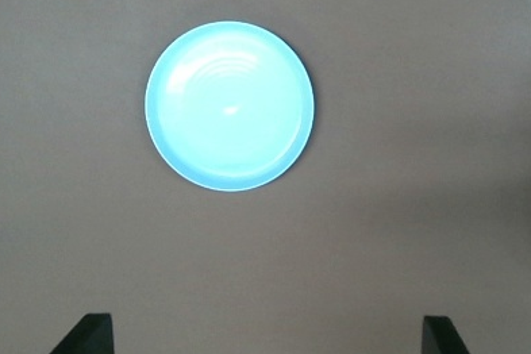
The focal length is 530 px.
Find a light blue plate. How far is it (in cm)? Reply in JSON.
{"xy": [229, 93], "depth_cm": 58.3}
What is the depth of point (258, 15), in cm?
57.7
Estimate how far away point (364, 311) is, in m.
0.607
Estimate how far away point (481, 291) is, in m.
0.600
